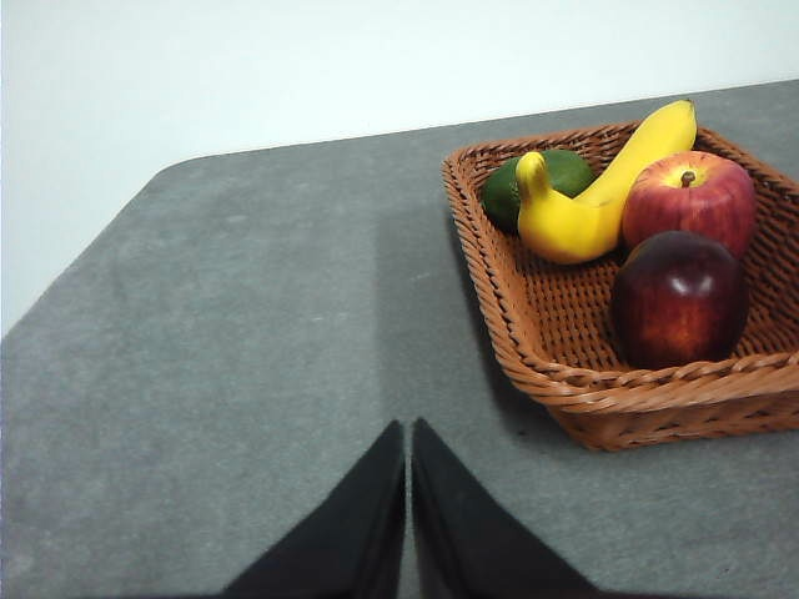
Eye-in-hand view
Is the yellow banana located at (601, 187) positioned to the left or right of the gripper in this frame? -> right
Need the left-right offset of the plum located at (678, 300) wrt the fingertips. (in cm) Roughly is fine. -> 12 centimetres right
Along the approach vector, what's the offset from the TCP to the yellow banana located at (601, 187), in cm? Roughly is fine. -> 26 centimetres
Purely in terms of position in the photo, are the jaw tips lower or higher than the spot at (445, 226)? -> lower
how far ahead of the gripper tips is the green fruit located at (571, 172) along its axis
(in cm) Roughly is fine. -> 29 centimetres
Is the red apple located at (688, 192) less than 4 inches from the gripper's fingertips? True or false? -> false
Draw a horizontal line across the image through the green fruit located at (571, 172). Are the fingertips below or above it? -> below
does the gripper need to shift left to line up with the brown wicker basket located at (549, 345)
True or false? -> false
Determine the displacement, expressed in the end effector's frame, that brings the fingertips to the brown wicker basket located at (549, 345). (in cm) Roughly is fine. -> 8 centimetres right, 6 centimetres down, 18 centimetres forward
